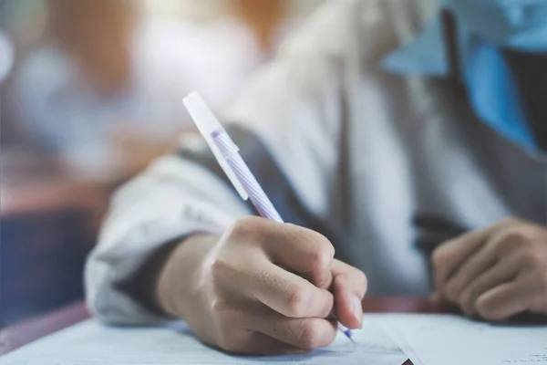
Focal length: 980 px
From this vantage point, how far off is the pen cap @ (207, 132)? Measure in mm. Estimated at 464mm.
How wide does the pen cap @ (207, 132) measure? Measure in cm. It measures about 1.0cm.
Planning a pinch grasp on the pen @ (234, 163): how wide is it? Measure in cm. Something like 1.0cm.
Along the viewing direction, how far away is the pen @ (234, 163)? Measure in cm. Maybe 47.3cm.
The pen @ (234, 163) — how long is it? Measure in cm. Roughly 14.0cm at its longest.
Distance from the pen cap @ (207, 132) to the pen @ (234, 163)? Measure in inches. Straight line: 0.8in.
